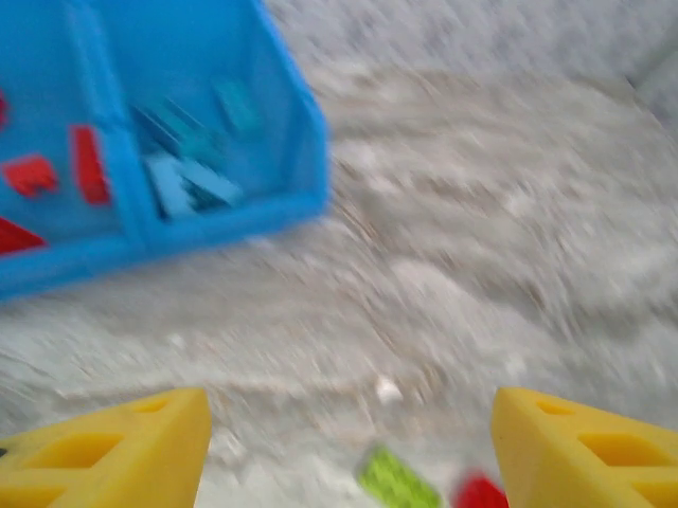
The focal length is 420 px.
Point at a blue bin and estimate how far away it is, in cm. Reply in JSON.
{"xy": [88, 62], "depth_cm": 30.2}
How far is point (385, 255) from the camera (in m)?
0.42
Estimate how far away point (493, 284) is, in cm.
43.5
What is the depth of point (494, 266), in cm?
44.6
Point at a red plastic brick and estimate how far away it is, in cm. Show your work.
Position in the image: (29, 175)
Edge pixels: (24, 157), (36, 196)
Apparent size = sqrt((36 - 24)^2 + (196 - 157)^2) = 41 px
Real size: about 3.3 cm
Depth = focal length * real size / apparent size = 420 * 3.3 / 41 = 33.8 cm
